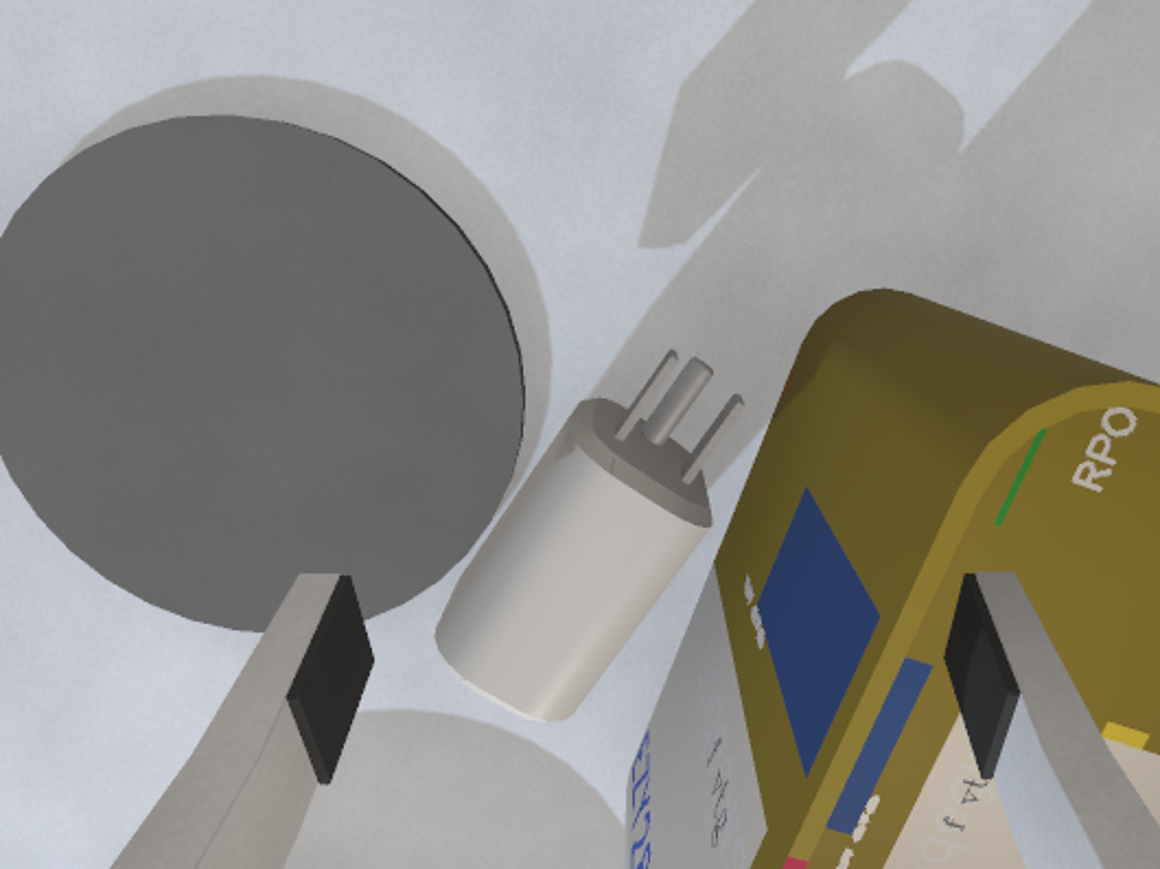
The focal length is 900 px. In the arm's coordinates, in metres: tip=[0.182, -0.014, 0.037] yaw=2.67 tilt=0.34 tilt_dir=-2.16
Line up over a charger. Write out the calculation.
Charger: at (583, 550)
Spot straight below the gripper: (659, 592)
Error right in the image ≈ -0.011 m
Error up in the image ≈ 0.009 m
Image right, in the arm's axes = (cos(yaw), sin(yaw)) = (cos(2.67), sin(2.67)) = (-0.891, 0.454)
Image up, in the arm's axes = (-sin(yaw), cos(yaw)) = (-0.454, -0.891)
Move = error right * image right + error up * image up = -0.011 * (-0.891, 0.454) + 0.009 * (-0.454, -0.891) = (0.006, -0.013) m
Goal = tip + move = (0.182, -0.014) + (0.006, -0.013) = (0.188, -0.027) m
Length of the move = sqrt(0.006^2 + (-0.013)^2) = 0.014 m
Already lined up (within 0.02 m)? 0.014 < 0.02, so yes
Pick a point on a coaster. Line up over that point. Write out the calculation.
Coaster: at (252, 368)
Spot straight below the gripper: (659, 592)
Error right in the image ≈ -0.070 m
Error up in the image ≈ 0.031 m
Image right, in the arm's axes = (cos(yaw), sin(yaw)) = (cos(2.67), sin(2.67)) = (-0.891, 0.454)
Image up, in the arm's axes = (-sin(yaw), cos(yaw)) = (-0.454, -0.891)
Move = error right * image right + error up * image up = -0.070 * (-0.891, 0.454) + 0.031 * (-0.454, -0.891) = (0.048, -0.059) m
Goal = tip + move = (0.182, -0.014) + (0.048, -0.059) = (0.230, -0.073) m
Length of the move = sqrt(0.048^2 + (-0.059)^2) = 0.076 m
Already lined up (within 0.02 m)? 0.076 >= 0.02, so no
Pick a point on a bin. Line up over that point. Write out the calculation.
Bin: at (1139, 592)
Spot straight below the gripper: (659, 592)
Error right in the image ≈ 0.098 m
Error up in the image ≈ -0.016 m
Image right, in the arm's axes = (cos(yaw), sin(yaw)) = (cos(2.67), sin(2.67)) = (-0.891, 0.454)
Image up, in the arm's axes = (-sin(yaw), cos(yaw)) = (-0.454, -0.891)
Move = error right * image right + error up * image up = 0.098 * (-0.891, 0.454) + (-0.016) * (-0.454, -0.891) = (-0.080, 0.059) m
Goal = tip + move = (0.182, -0.014) + (-0.080, 0.059) = (0.102, 0.045) m
Length of the move = sqrt((-0.080)^2 + 0.059^2) = 0.099 m
Already lined up (within 0.02 m)? 0.099 >= 0.02, so no
